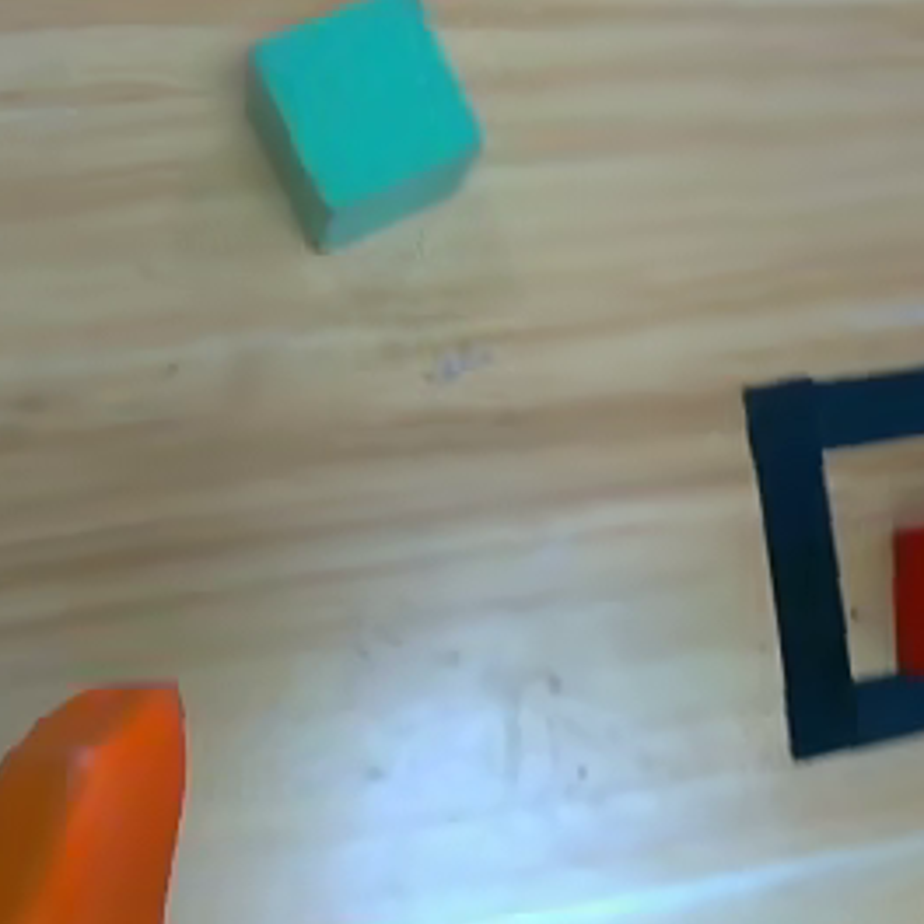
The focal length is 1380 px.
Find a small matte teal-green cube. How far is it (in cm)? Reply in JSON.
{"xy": [362, 117], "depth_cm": 30.7}
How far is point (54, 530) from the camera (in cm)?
33.6
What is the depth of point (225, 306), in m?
0.342
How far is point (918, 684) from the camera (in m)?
0.384
